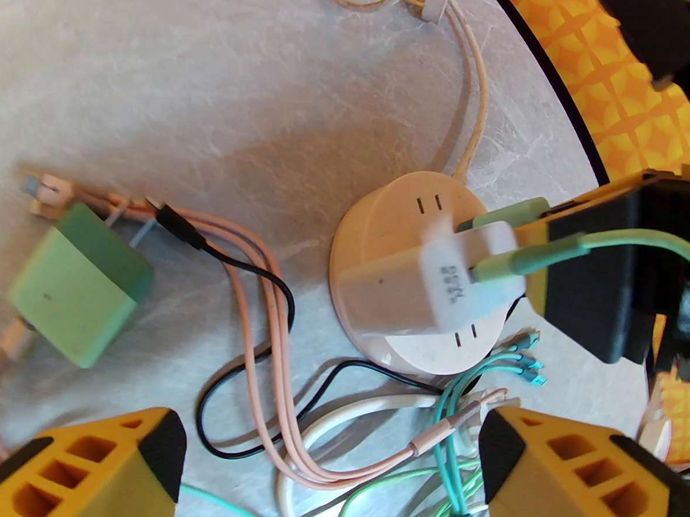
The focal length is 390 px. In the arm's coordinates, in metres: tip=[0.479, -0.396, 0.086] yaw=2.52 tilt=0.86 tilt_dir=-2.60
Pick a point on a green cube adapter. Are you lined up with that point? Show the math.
Green cube adapter: pixel (80, 285)
Spot straight below the gripper: (231, 388)
Error right in the picture ≈ -0.062 m
Error up in the picture ≈ 0.033 m
Picture right, in the arm's axes = (cos(yaw), sin(yaw)) = (cos(2.52), sin(2.52)) = (-0.813, 0.582)
Picture up, in the arm's axes = (-sin(yaw), cos(yaw)) = (-0.582, -0.813)
Move = error right · picture right + error up · picture up = -0.062 · (-0.813, 0.582) + 0.033 · (-0.582, -0.813) = (0.031, -0.063) m
Goal = tip + move = (0.479, -0.396) + (0.031, -0.063) = (0.510, -0.459) m
Distance to move = √(0.031² + (-0.063)²) = 0.070 m
Lined up (within 0.02 m)? 0.070 ≥ 0.02, so no
